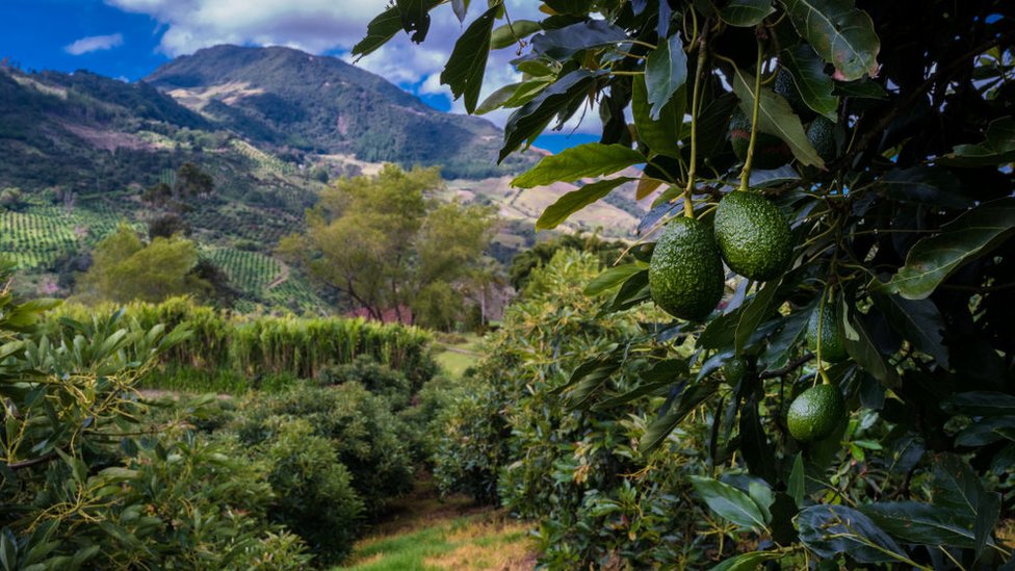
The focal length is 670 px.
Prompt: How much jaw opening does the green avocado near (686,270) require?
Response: Probably around 70 mm.

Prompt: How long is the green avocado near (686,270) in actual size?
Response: Best guess, 98 mm.

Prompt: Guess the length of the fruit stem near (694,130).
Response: Maybe 176 mm.

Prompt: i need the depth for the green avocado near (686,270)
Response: 643 mm, roughly.

